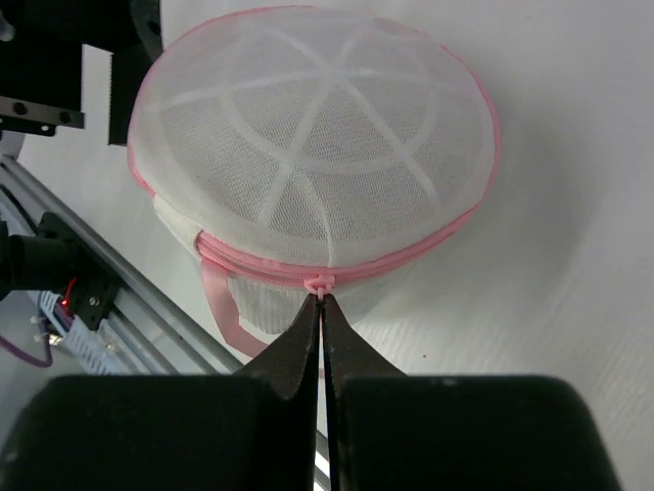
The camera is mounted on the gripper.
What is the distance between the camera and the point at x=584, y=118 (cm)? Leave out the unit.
22.6
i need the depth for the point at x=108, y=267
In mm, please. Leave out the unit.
449
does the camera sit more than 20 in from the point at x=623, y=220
No.
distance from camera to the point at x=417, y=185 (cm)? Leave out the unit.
16.5
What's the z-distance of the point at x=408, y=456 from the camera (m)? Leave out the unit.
0.030
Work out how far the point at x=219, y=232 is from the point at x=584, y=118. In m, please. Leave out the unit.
0.215
